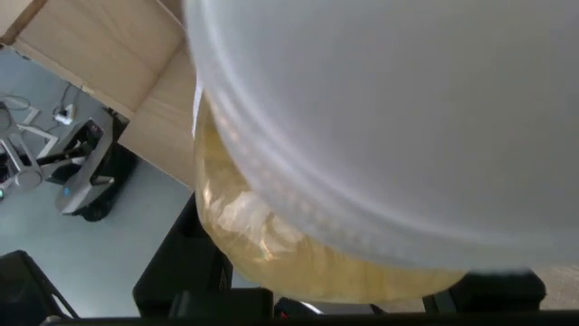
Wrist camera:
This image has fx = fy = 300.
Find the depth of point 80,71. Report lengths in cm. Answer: 65.2 cm
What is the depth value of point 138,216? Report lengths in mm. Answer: 1680 mm
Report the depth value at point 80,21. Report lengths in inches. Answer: 24.3 in
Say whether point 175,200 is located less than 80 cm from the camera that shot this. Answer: no
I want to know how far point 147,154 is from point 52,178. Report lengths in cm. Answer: 146.6 cm
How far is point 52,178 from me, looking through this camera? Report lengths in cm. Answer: 167.5 cm
